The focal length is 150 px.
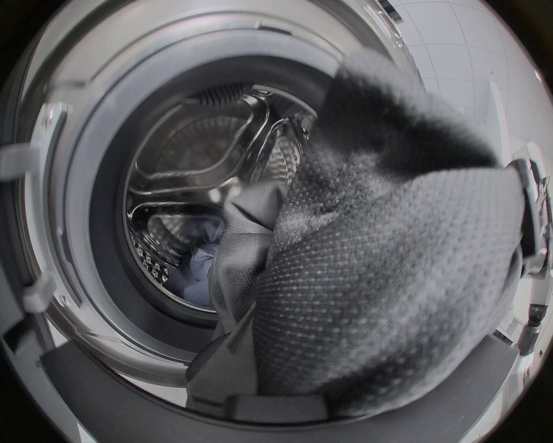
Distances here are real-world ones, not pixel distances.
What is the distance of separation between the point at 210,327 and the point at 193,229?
0.262 meters

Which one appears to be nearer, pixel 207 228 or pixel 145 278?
pixel 145 278

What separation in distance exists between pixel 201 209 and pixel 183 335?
0.280 metres

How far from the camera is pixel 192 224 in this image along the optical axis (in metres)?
0.355

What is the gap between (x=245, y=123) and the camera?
1.062ft

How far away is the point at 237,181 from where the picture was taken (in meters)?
0.338

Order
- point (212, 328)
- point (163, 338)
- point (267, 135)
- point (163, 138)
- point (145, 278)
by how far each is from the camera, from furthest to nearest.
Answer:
1. point (267, 135)
2. point (163, 138)
3. point (212, 328)
4. point (145, 278)
5. point (163, 338)

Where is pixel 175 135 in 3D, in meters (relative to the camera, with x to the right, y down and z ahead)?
(-0.221, -0.186, 0.260)

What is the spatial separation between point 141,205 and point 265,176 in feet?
1.030

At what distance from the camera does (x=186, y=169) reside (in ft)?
0.950

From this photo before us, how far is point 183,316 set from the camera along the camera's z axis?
0.148 m

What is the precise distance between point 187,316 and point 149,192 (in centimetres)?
28.0

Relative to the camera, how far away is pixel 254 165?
0.352 meters

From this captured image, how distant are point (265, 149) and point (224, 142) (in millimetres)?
105

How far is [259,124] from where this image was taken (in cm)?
33.7

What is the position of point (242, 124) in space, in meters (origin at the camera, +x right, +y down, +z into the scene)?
(-0.082, -0.237, 0.321)

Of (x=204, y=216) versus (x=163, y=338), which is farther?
(x=204, y=216)

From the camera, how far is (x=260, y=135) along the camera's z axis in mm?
345

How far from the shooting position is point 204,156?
297 mm

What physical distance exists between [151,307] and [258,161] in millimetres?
350

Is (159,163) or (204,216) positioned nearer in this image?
(159,163)

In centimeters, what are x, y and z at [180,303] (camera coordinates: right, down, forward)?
(-12.4, 10.7, 15.8)

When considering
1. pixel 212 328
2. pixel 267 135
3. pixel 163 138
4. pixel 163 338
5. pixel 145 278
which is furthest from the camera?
pixel 267 135
